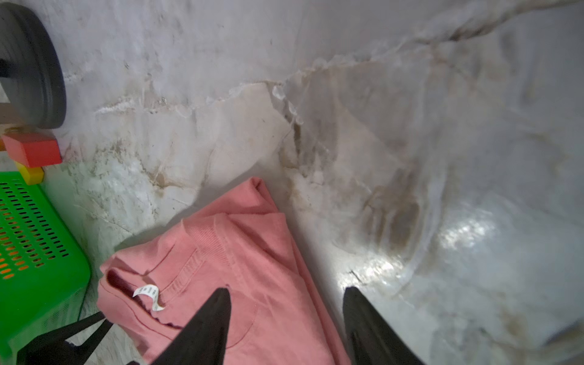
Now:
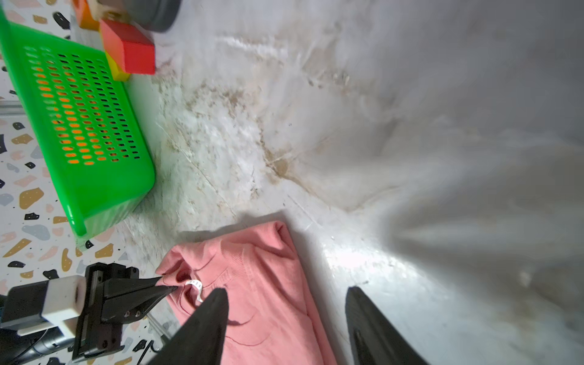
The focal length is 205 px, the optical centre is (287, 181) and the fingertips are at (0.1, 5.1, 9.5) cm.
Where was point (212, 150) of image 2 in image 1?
[118, 199]
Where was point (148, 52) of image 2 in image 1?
[51, 146]
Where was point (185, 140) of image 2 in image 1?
[98, 205]
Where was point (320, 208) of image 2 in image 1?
[191, 194]
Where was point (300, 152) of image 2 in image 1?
[165, 161]
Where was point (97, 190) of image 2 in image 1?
[23, 305]
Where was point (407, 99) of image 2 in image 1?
[192, 97]
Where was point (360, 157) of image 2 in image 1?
[191, 143]
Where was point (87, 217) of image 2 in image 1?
[14, 336]
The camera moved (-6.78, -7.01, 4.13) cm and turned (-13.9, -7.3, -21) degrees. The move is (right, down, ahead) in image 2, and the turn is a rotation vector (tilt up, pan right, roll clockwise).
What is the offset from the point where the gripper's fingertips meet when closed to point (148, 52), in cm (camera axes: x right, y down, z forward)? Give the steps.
Match in image 1: (51, 146)
Lens distortion: small
Without the rotation = (51, 146) rotated by (13.9, 7.3, 21) degrees = (116, 21)
Shift in x = 116 - 148 = -32 px
Pixels from centre = 116 - 287 = -171 px
Depth = (focal length * move right - pixels from centre * move ahead) / shift = (205 * (-6.78) - (-171) * 4.13) / (-32) = (-1389.9 - (-706.23)) / (-32) = -683.67 / (-32) = 21.4 cm
Right of the camera ≈ -14.5 cm
Down from the camera ≈ -12.6 cm
Offset = (right, down, depth) - fingertips = (-14.5, -12.6, 21.4) - (0.1, 5.1, 9.5) = (-14.6, -17.7, 11.9) cm
Between the fingers? no
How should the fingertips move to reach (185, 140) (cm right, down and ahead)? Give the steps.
Match in image 1: (98, 205)
Lens distortion: small, but non-square pixels can throw off triangulation
Depth ≈ 21.8 cm
Right of the camera ≈ -10.9 cm
Down from the camera ≈ -4.0 cm
Offset = (right, down, depth) - fingertips = (-10.9, -4.0, 21.8) - (0.1, 5.1, 9.5) = (-11.0, -9.1, 12.3) cm
Between the fingers? no
